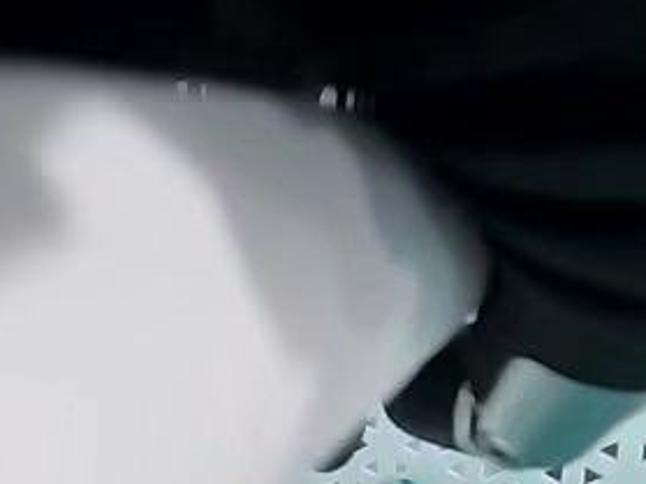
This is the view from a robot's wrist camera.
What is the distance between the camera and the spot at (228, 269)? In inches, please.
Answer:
It's roughly 3 in from the lens.
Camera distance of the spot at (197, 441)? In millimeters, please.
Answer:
Close to 62 mm.
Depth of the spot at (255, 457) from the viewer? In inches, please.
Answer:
3 in.
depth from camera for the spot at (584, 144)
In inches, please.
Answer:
Maybe 3 in.
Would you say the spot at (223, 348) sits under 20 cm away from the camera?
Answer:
yes
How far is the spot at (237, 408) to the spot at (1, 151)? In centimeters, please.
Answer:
It comes to 3 cm.
